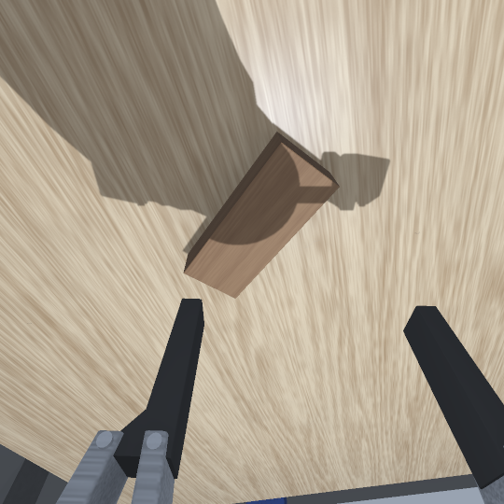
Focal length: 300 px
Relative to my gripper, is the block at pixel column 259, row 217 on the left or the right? left
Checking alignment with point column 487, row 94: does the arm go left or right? right
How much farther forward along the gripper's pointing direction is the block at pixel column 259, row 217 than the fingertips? 7.6cm
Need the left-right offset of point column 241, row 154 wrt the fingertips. 3.5cm to the left
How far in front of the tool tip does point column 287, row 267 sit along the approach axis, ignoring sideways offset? 10.1cm
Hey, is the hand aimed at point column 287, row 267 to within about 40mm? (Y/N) N
